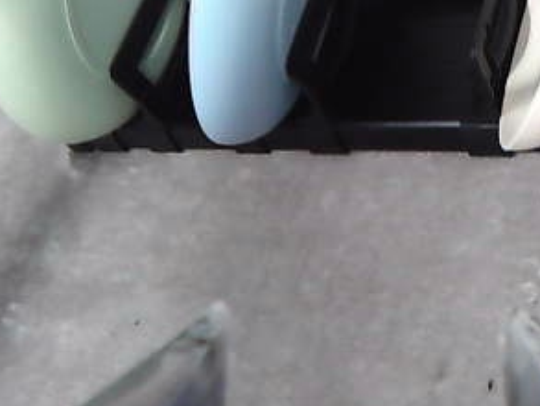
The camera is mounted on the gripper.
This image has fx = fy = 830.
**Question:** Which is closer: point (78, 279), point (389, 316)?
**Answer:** Point (389, 316).

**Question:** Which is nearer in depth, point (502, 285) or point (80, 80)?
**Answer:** Point (502, 285).

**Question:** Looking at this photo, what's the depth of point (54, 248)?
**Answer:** 22.1 in.

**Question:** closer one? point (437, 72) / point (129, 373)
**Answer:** Point (129, 373).

